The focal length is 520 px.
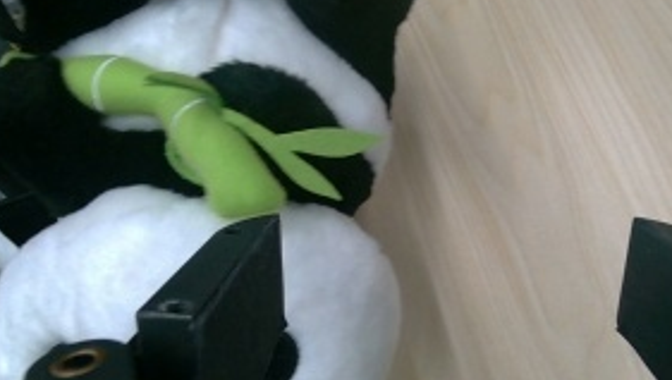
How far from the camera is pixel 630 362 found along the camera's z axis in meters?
0.210

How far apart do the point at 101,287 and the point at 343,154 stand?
0.081 metres

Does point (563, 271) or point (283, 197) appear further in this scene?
point (563, 271)

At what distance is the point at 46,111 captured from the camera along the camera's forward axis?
18.2 cm

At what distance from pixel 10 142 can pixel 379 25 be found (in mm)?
130

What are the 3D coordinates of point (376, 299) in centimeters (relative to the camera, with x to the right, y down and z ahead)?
(1.4, 3.7, 17.3)

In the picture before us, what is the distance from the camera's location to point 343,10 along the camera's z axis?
0.190 m

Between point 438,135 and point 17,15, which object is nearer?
point 17,15

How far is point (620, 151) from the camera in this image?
0.254m

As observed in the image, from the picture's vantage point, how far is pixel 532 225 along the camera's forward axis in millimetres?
247

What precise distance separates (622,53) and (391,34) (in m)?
0.161

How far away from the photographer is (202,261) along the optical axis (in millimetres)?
81

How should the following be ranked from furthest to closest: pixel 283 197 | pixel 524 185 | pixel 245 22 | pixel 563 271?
pixel 524 185 → pixel 563 271 → pixel 245 22 → pixel 283 197

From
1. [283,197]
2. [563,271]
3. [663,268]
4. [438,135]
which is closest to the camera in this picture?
[663,268]

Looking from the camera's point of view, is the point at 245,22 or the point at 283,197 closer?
the point at 283,197

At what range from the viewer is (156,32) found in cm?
19.4

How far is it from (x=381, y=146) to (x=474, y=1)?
0.511 ft

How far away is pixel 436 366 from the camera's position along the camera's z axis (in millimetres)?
227

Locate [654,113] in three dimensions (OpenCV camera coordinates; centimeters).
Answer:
(17.0, -4.1, 26.0)

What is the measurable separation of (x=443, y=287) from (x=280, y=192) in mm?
119

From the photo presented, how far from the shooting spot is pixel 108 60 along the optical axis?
18.5 centimetres

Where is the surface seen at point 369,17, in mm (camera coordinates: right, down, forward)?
(13, -63, 192)

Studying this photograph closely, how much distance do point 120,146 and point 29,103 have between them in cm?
2.9
